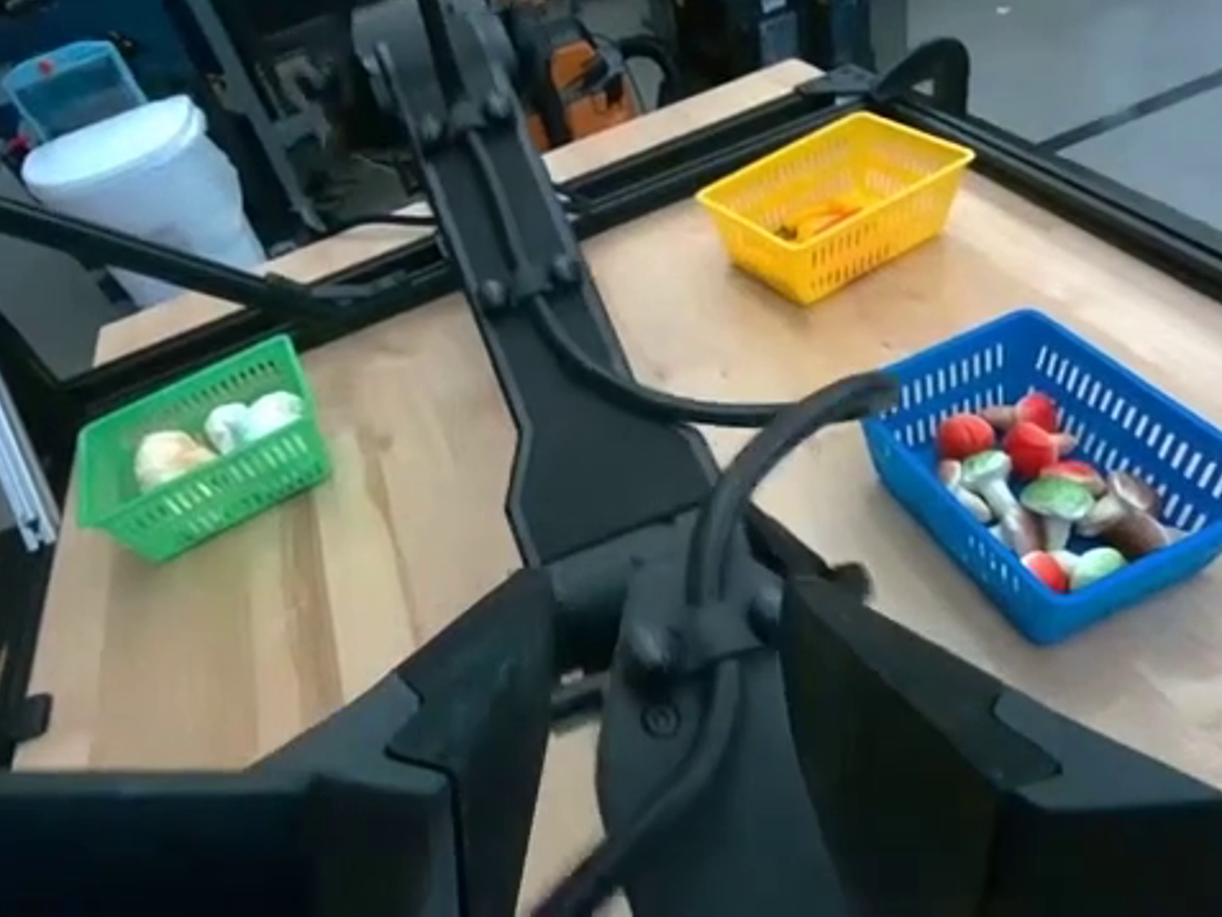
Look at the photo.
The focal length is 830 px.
Operator: Would the horizontal pixel coordinate of the centre be larger than that of the yellow basket at column 867, row 160?
[1] no
[2] yes
Robot: [1] no
Operator: Pushing the yellow basket at column 867, row 160 rightward: does that bring it nearer the image centre?
[1] no
[2] yes
Robot: [1] no
Operator: Assuming x increases rightward, does the blue basket at column 1141, row 434 have a smaller x-coordinate than the image's centre pixel?
[1] no
[2] yes
Robot: [1] no
